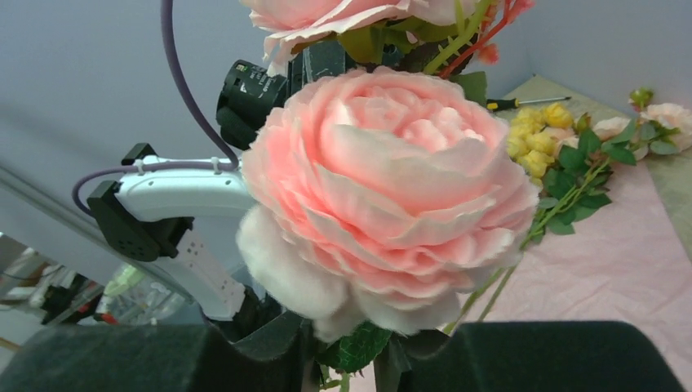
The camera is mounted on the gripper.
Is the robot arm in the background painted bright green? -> No, it's white and black.
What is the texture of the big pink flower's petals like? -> Layered and ruffled
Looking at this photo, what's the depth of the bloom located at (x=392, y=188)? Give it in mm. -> 91 millimetres
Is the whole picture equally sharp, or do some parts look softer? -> Some parts look softer, such as the blurry clutter at the lower left.
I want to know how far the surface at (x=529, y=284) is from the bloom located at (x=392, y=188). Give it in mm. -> 501 millimetres
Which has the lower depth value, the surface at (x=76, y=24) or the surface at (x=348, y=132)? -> the surface at (x=348, y=132)
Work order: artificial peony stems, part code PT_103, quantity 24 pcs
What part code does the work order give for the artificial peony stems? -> The work order gives the part code PT_103.
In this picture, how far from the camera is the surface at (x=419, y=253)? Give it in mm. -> 93 millimetres
